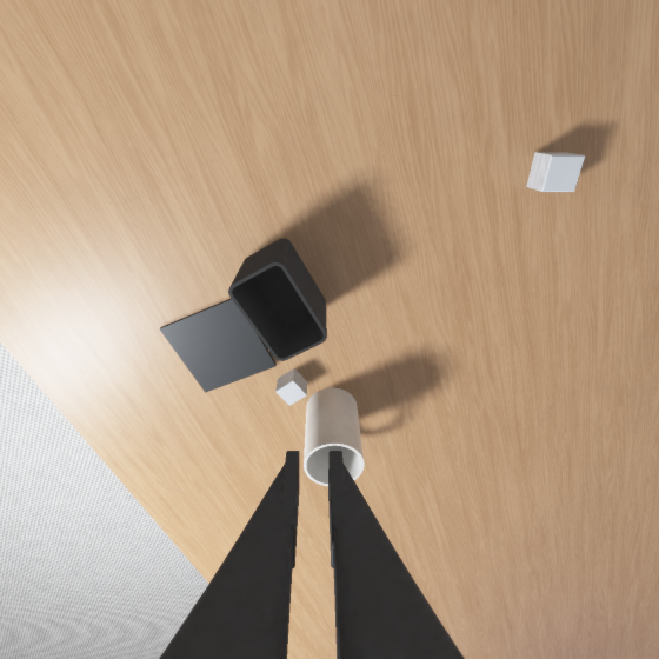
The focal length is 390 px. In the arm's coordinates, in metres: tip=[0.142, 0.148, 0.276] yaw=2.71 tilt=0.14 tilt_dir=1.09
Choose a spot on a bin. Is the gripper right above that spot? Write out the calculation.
Bin: at (280, 300)
Spot straight below the gripper: (318, 245)
Gap right in the image ≈ -0.041 m
Gap up in the image ≈ -0.063 m
Image right, in the arm's axes = (cos(yaw), sin(yaw)) = (cos(2.71), sin(2.71)) = (-0.908, 0.418)
Image up, in the arm's axes = (-sin(yaw), cos(yaw)) = (-0.418, -0.908)
Move = gap right × image right + gap up × image up = -0.041 × (-0.908, 0.418) + (-0.063) × (-0.418, -0.908) = (0.064, 0.040) m
New position = tip + move = (0.142, 0.148) + (0.064, 0.040) = (0.206, 0.188) m
Length of the move = √(0.064² + 0.040²) = 0.075 m
Lined up (within 0.02 m)? 0.075 ≥ 0.02, so no
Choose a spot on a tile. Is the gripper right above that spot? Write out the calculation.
Tile: at (218, 345)
Spot straight below the gripper: (318, 245)
Gap right in the image ≈ -0.117 m
Gap up in the image ≈ -0.120 m
Image right, in the arm's axes = (cos(yaw), sin(yaw)) = (cos(2.71), sin(2.71)) = (-0.908, 0.418)
Image up, in the arm's axes = (-sin(yaw), cos(yaw)) = (-0.418, -0.908)
Move = gap right × image right + gap up × image up = -0.117 × (-0.908, 0.418) + (-0.120) × (-0.418, -0.908) = (0.156, 0.060) m
New position = tip + move = (0.142, 0.148) + (0.156, 0.060) = (0.298, 0.208) m
Length of the move = √(0.156² + 0.060²) = 0.167 m
Lined up (within 0.02 m)? 0.167 ≥ 0.02, so no
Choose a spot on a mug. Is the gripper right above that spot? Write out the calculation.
Mug: at (332, 430)
Spot straight below the gripper: (318, 245)
Gap right in the image ≈ 0.018 m
Gap up in the image ≈ -0.184 m
Image right, in the arm's axes = (cos(yaw), sin(yaw)) = (cos(2.71), sin(2.71)) = (-0.908, 0.418)
Image up, in the arm's axes = (-sin(yaw), cos(yaw)) = (-0.418, -0.908)
Move = gap right × image right + gap up × image up = 0.018 × (-0.908, 0.418) + (-0.184) × (-0.418, -0.908) = (0.061, 0.175) m
New position = tip + move = (0.142, 0.148) + (0.061, 0.175) = (0.203, 0.323) m
Length of the move = √(0.061² + 0.175²) = 0.185 m
Lined up (within 0.02 m)? 0.185 ≥ 0.02, so no
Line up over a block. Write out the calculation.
Block: at (554, 171)
Spot straight below the gripper: (318, 245)
Gap right in the image ≈ 0.211 m
Gap up in the image ≈ 0.080 m
Image right, in the arm's axes = (cos(yaw), sin(yaw)) = (cos(2.71), sin(2.71)) = (-0.908, 0.418)
Image up, in the arm's axes = (-sin(yaw), cos(yaw)) = (-0.418, -0.908)
Move = gap right × image right + gap up × image up = 0.211 × (-0.908, 0.418) + 0.080 × (-0.418, -0.908) = (-0.225, 0.016) m
New position = tip + move = (0.142, 0.148) + (-0.225, 0.016) = (-0.083, 0.164) m
Length of the move = √((-0.225)² + 0.016²) = 0.226 m
Already lined up (within 0.02 m)? 0.226 ≥ 0.02, so no
